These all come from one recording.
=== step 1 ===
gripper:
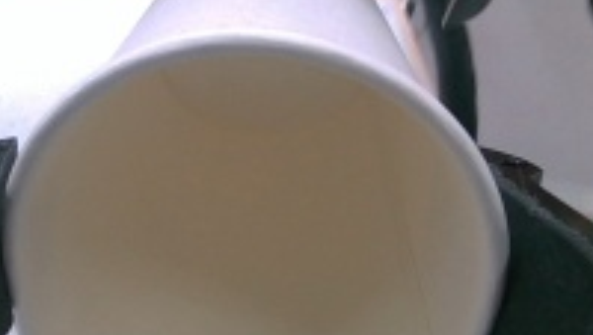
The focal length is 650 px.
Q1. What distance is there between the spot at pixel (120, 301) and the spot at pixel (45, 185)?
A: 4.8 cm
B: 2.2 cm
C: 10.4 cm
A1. B

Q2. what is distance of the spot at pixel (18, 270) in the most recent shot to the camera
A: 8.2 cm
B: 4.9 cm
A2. A

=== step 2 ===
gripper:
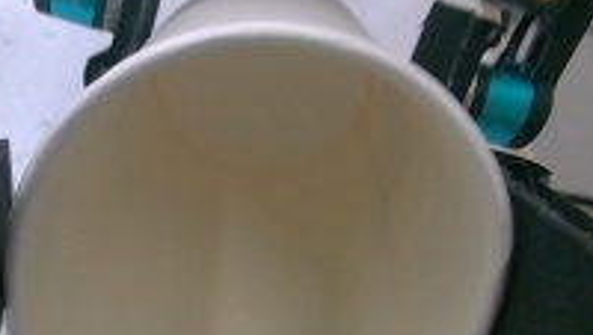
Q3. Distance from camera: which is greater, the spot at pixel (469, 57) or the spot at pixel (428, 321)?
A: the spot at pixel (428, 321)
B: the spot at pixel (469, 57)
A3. B

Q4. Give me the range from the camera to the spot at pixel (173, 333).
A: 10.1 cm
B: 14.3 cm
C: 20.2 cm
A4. A

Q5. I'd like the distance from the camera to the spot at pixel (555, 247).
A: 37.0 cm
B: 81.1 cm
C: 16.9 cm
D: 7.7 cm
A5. D

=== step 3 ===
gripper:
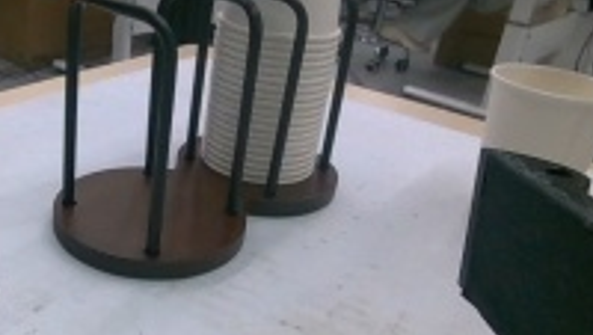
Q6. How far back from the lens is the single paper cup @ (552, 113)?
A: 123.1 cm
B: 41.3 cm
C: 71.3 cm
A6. B

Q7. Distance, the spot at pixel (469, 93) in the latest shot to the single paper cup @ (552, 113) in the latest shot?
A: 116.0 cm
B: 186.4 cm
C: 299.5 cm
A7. C

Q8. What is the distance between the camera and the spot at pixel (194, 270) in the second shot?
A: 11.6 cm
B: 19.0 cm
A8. A

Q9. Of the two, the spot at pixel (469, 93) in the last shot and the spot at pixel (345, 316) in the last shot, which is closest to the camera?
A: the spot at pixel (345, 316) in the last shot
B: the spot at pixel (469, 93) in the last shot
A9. A

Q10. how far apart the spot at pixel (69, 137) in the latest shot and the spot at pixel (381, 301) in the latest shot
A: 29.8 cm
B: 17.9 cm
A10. B

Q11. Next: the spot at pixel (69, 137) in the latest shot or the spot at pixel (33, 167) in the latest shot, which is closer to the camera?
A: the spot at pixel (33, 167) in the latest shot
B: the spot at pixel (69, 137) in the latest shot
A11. B

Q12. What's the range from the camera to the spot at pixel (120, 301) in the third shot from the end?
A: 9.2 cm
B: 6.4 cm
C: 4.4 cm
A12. A

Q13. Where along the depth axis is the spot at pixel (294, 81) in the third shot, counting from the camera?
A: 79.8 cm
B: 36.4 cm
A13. B

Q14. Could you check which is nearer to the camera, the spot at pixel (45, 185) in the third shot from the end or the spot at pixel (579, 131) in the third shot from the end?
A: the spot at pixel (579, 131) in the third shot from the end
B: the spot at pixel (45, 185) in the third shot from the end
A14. B

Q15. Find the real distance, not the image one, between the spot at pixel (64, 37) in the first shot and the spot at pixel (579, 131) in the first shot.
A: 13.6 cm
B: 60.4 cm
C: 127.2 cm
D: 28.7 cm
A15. C

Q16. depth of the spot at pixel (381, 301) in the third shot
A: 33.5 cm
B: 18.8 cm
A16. A

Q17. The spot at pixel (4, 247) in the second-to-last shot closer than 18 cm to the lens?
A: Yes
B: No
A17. A

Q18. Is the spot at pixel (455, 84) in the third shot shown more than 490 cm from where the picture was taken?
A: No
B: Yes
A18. A

